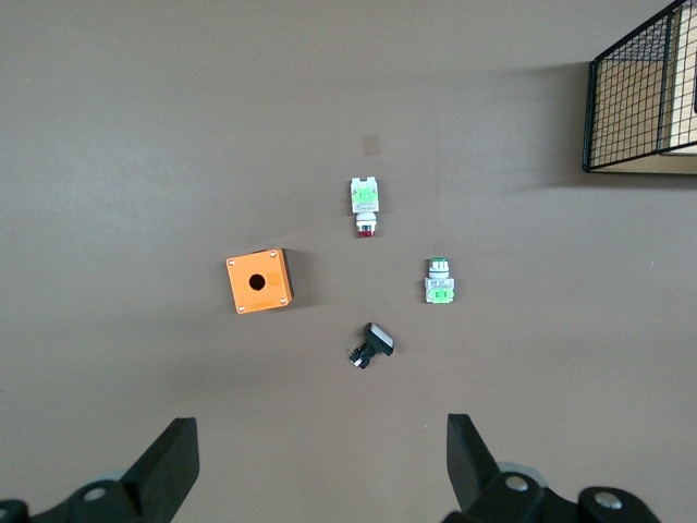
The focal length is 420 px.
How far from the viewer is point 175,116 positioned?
60.4 centimetres

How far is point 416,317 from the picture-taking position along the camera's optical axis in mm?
631

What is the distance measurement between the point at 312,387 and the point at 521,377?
0.32m

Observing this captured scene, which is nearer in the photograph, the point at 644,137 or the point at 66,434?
the point at 644,137

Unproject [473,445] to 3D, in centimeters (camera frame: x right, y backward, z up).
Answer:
(3.6, -12.5, -5.3)

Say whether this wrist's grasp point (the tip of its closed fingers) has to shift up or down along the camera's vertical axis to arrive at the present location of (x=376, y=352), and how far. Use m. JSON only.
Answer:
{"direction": "down", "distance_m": 0.066}

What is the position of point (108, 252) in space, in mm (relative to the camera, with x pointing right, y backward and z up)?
(-362, -623, 21)

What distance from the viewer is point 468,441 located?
0.13 metres

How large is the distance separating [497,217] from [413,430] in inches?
13.67

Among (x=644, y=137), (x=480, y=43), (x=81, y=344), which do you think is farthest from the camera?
(x=81, y=344)

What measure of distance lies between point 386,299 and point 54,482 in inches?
23.35

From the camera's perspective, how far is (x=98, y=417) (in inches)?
25.48

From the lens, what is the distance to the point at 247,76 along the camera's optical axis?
599 millimetres

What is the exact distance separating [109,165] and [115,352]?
0.28 meters

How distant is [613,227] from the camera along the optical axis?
24.32 inches

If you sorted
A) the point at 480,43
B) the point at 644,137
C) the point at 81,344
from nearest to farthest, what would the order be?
the point at 644,137 < the point at 480,43 < the point at 81,344

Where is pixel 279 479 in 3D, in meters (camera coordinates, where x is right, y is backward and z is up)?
(-0.113, -0.656, -0.334)

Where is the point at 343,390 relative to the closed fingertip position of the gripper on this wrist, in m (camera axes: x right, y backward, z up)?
(-0.002, -0.478, -0.127)

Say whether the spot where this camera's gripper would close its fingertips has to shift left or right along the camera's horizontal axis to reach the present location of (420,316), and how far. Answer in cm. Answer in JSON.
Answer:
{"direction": "right", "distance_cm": 11.3}

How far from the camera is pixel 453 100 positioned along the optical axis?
601 mm

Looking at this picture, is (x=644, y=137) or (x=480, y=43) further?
(x=480, y=43)

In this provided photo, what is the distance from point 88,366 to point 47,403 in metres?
0.09

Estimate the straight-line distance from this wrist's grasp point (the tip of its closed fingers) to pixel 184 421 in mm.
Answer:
52

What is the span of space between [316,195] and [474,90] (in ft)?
0.89

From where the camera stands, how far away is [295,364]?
2.095 feet

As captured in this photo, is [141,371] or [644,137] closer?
[644,137]

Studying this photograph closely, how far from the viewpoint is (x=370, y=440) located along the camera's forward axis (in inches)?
25.58
